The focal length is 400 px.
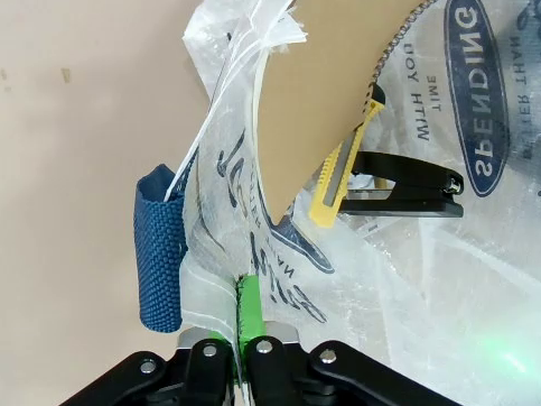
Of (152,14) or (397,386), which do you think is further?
(152,14)

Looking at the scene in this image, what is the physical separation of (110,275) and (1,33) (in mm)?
235

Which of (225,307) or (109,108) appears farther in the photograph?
(109,108)

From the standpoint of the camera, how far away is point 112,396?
8.7 centimetres

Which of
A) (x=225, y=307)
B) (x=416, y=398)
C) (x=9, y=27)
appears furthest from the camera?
(x=9, y=27)

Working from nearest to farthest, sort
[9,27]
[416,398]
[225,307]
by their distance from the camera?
1. [416,398]
2. [225,307]
3. [9,27]

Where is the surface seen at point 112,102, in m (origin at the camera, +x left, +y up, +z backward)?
(0.129, 0.083, -0.308)

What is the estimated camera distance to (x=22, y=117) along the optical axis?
28.9 cm

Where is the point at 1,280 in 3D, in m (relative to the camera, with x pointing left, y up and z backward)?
(0.245, -0.070, -0.308)

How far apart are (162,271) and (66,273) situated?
0.777ft

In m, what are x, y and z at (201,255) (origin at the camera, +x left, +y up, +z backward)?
(0.025, -0.019, -0.142)

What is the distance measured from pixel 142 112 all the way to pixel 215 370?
0.264 meters

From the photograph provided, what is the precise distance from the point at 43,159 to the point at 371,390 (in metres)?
0.312

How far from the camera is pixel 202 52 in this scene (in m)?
0.299

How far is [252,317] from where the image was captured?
0.413 ft

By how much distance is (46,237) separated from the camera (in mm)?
313

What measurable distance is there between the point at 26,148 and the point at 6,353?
0.204 meters

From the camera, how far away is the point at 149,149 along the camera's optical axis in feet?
1.062

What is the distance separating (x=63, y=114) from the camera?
0.298m

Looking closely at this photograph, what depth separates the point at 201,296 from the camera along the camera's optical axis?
13.5cm

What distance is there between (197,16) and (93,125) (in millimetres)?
122

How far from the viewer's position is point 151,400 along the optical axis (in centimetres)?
9.4
